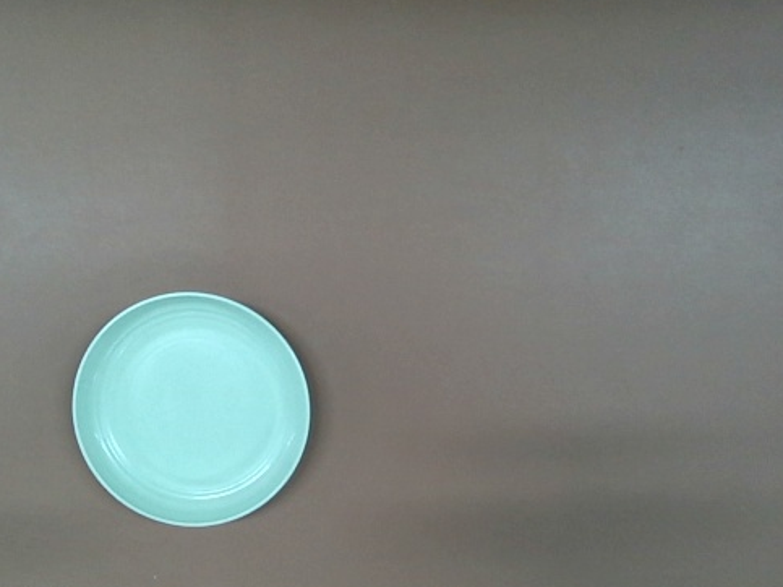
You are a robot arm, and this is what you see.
Across, is the green plate @ [192, 393] bigger than 0.3 m? Answer in JSON.
=> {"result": false}
